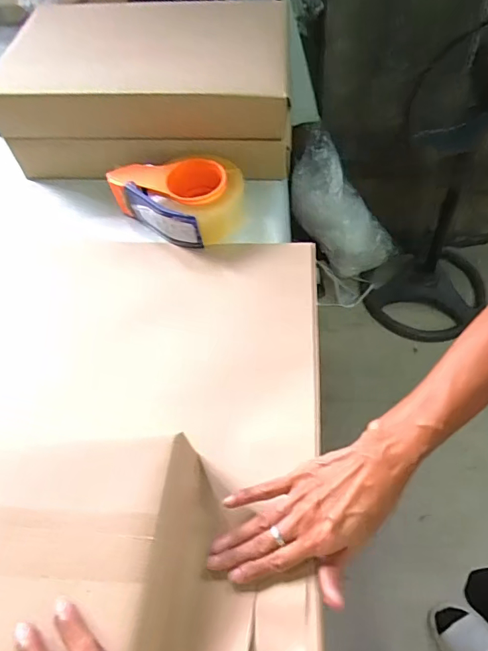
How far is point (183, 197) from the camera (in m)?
0.59
